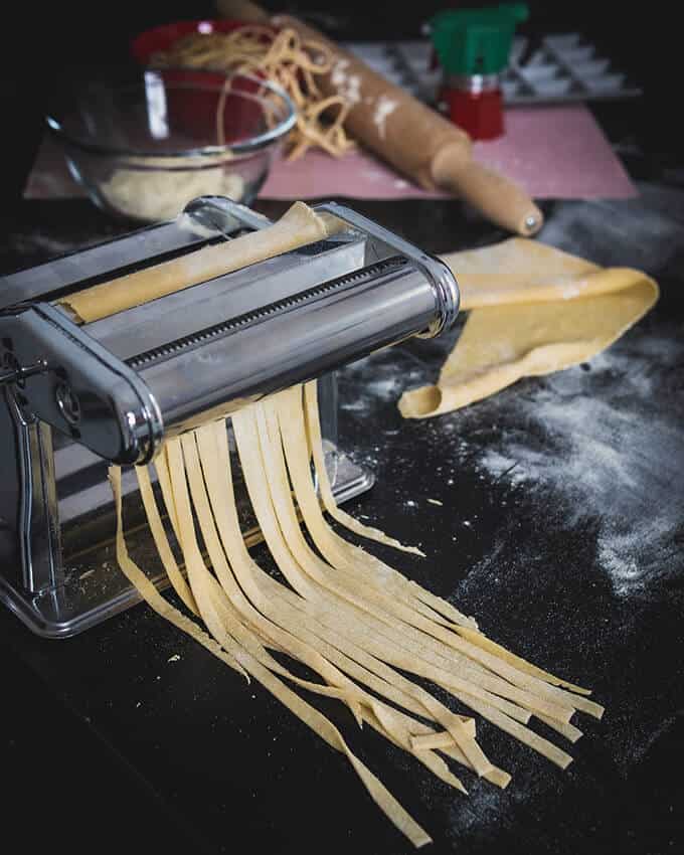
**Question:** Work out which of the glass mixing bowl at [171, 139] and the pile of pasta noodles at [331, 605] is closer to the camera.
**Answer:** the pile of pasta noodles

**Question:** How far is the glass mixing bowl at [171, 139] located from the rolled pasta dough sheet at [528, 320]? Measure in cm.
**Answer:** about 37 centimeters

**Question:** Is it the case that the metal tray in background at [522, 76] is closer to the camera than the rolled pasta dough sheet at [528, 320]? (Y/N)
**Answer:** N

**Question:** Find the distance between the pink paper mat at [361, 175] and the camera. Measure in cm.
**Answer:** about 146 centimeters

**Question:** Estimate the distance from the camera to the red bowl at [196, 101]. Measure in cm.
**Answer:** about 143 centimeters

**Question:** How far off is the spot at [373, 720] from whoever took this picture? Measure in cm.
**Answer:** about 96 centimeters

